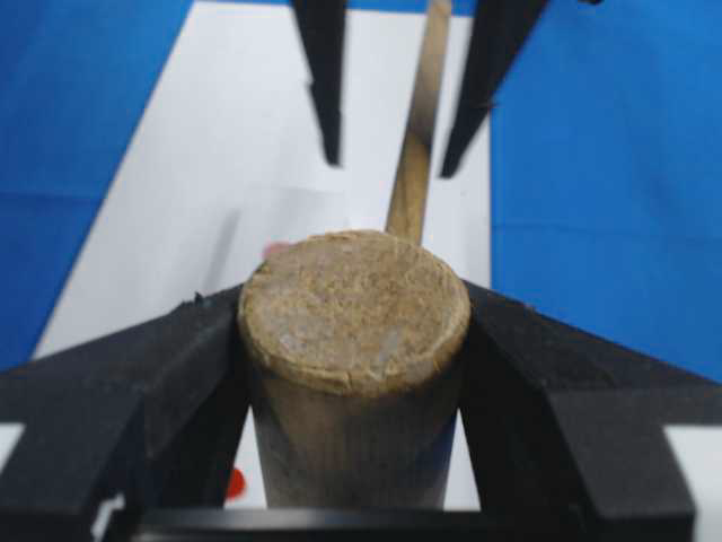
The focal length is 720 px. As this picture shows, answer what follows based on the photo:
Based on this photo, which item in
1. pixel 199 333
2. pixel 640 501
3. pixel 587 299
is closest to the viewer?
pixel 640 501

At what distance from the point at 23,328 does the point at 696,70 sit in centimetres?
45.8

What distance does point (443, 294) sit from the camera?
0.409 ft

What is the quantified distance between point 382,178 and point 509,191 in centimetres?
7.4

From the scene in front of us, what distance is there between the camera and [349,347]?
0.378ft

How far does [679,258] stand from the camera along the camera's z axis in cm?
39.2

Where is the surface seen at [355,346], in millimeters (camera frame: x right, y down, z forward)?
(1, 13, 115)

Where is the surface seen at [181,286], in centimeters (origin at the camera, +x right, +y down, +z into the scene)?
(-8.6, 1.0, 37.2)

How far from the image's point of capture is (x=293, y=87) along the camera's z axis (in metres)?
0.48

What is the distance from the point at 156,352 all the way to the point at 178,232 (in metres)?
0.30

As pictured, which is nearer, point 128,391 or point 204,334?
point 128,391

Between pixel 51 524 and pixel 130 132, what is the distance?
1.309ft

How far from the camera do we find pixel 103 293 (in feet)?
1.21

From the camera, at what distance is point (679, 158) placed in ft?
1.45

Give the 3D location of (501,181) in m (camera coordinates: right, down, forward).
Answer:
(0.091, -0.051, 0.427)

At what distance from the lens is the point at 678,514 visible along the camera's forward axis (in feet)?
0.26

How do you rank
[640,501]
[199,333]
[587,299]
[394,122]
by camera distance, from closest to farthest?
[640,501] < [199,333] < [587,299] < [394,122]

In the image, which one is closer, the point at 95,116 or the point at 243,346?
the point at 243,346

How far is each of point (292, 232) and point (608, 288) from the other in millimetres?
169

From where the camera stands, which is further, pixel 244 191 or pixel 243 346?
pixel 244 191

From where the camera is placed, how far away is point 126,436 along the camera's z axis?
0.294ft

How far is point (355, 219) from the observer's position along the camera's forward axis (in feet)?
1.32

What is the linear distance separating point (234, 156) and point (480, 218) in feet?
0.50
